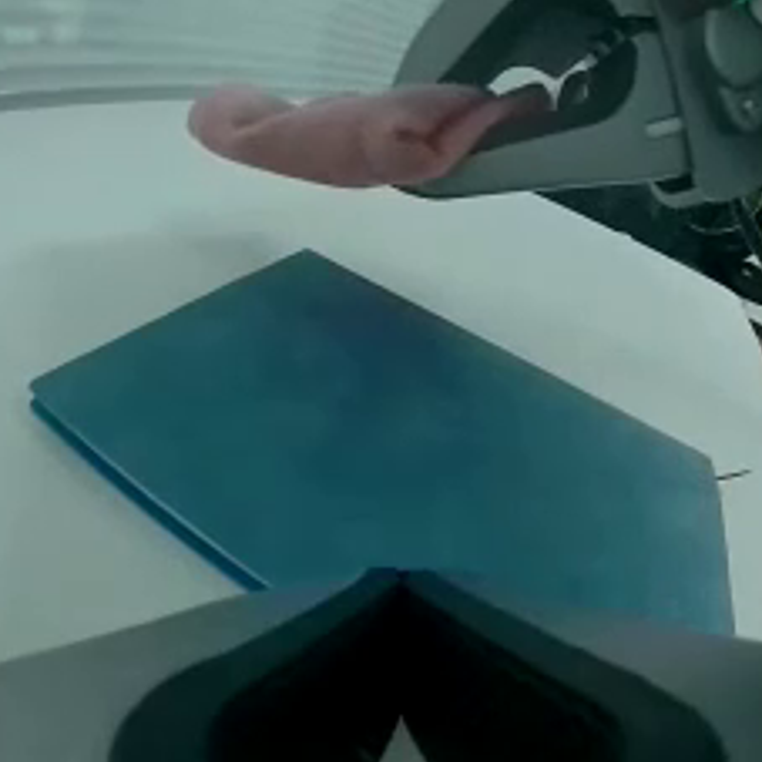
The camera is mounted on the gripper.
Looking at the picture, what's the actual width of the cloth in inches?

roughly 1.1 inches

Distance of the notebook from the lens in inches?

roughly 6.1 inches

